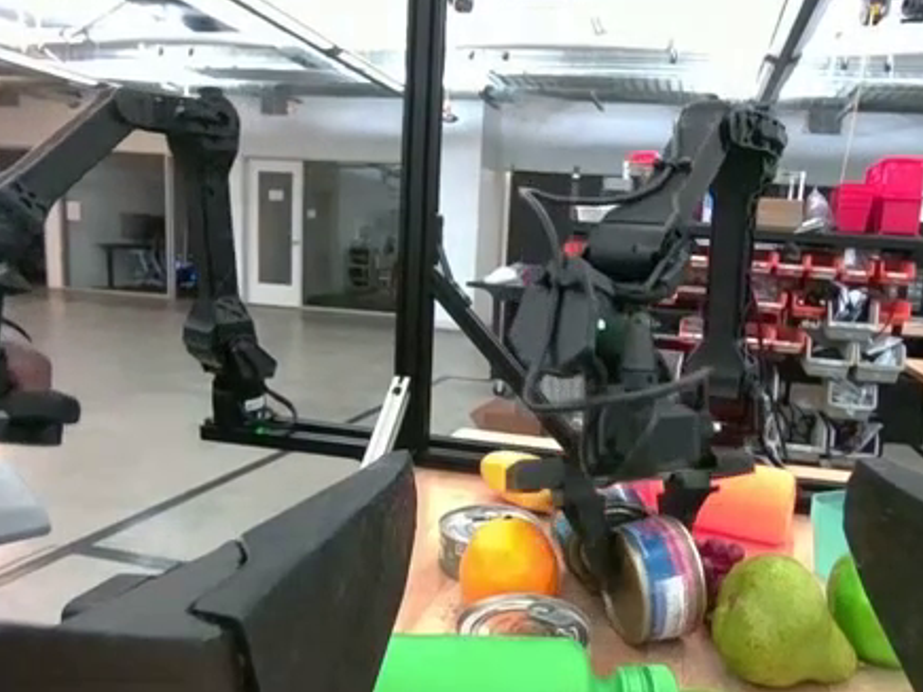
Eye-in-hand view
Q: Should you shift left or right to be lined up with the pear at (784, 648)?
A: right
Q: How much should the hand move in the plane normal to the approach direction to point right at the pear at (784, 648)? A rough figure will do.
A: right by 124 mm / down by 248 mm
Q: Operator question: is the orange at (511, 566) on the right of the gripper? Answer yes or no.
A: no
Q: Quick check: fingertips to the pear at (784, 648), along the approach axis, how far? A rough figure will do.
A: 227 mm
